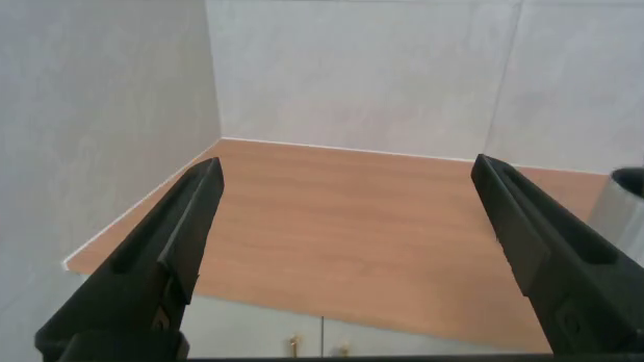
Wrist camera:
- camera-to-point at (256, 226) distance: 67.0 cm.
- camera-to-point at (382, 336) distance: 49.3 cm.
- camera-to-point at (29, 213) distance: 52.0 cm.
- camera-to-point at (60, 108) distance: 55.6 cm.
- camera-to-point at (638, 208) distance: 39.9 cm.
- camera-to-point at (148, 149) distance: 77.6 cm.
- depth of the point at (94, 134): 62.8 cm.
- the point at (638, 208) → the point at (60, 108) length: 84.5 cm.
